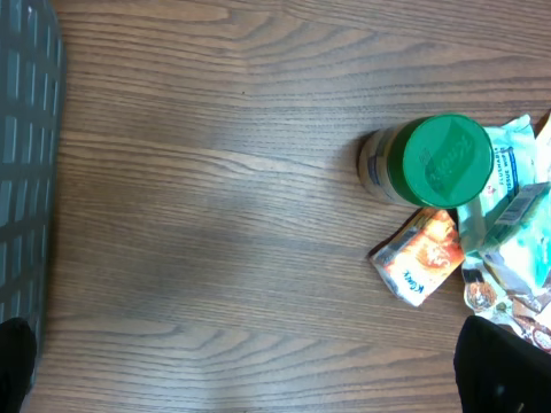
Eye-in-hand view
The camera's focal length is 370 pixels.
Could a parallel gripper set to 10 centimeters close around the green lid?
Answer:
Yes
